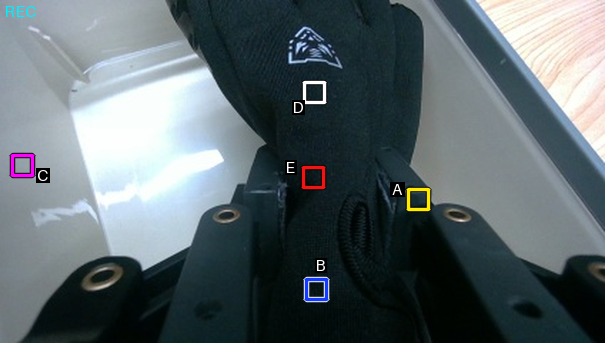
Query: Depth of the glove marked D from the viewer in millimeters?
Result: about 92 millimetres
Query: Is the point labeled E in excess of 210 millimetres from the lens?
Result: no
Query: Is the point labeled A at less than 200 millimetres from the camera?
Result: yes
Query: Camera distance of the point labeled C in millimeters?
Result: about 165 millimetres
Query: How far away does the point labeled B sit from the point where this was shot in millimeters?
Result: about 78 millimetres
